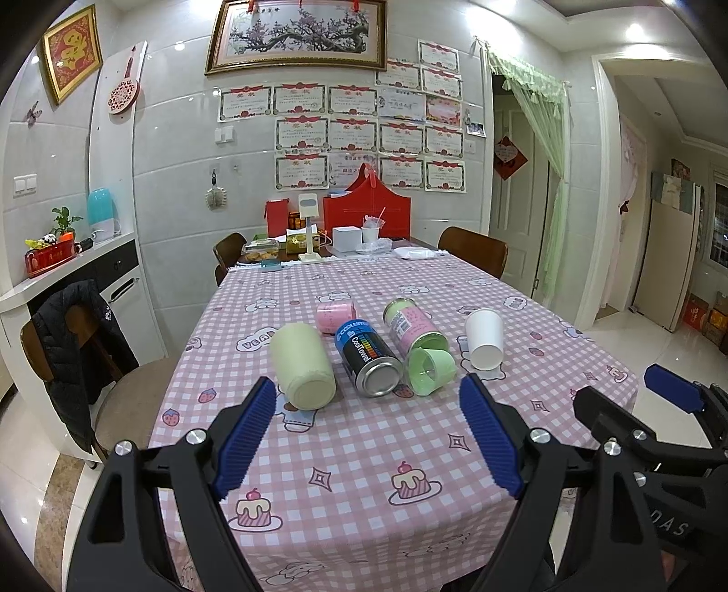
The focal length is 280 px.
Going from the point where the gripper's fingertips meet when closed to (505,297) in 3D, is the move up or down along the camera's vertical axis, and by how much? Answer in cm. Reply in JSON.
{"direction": "up", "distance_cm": 5.3}

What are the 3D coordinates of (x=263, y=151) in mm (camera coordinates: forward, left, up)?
(1173, 515, 760)

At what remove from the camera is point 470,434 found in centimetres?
29.2

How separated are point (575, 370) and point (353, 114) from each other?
4.751 ft

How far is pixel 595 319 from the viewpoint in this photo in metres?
2.076

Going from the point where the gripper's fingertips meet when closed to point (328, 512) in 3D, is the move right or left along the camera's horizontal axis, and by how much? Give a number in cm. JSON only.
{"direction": "left", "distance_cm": 3.5}

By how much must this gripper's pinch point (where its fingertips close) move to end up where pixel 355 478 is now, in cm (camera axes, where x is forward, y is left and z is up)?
(11.3, 1.2, -14.0)

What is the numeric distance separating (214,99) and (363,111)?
0.794m

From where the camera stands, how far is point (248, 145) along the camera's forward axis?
3.737 ft

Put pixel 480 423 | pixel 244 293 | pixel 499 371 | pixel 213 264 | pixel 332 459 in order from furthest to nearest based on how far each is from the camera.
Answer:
pixel 213 264
pixel 244 293
pixel 499 371
pixel 332 459
pixel 480 423

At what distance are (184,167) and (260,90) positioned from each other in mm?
549

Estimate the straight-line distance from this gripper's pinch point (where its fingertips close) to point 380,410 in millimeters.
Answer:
228

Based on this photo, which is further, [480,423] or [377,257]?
[377,257]

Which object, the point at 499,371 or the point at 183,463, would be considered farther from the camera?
the point at 499,371

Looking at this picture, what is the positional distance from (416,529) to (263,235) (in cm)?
138.6

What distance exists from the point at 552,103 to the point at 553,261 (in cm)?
135.0

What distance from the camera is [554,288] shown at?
210.5 centimetres

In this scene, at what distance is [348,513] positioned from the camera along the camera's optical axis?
0.672 feet

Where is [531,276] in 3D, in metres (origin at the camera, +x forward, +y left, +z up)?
(2.233, -1.495, 0.255)

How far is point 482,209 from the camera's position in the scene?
163.2 centimetres

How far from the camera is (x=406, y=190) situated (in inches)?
57.45

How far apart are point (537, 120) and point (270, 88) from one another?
1778mm

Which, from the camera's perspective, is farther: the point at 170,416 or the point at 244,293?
the point at 244,293

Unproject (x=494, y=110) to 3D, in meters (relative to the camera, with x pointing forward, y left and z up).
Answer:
(1.944, -1.188, 1.800)

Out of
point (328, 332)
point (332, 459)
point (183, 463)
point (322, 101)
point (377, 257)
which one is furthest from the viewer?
point (322, 101)

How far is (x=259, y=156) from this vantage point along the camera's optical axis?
3.869ft

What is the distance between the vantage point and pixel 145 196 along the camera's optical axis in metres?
1.056
